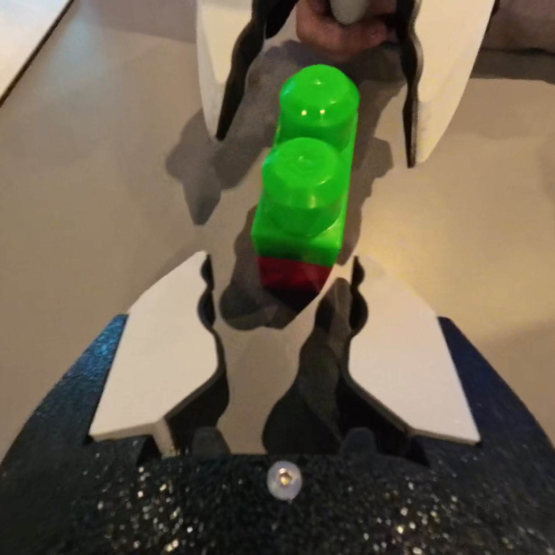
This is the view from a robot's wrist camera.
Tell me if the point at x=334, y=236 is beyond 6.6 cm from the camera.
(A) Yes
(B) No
A
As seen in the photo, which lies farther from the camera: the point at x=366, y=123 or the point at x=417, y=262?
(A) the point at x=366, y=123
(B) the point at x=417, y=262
A
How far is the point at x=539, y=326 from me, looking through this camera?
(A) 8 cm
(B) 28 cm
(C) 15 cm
C
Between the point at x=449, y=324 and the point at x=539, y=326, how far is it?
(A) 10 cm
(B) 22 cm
A
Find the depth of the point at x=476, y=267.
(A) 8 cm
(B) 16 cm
B
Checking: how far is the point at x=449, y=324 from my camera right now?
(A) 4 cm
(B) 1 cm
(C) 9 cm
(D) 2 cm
C
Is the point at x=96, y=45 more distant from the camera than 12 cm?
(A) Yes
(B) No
A
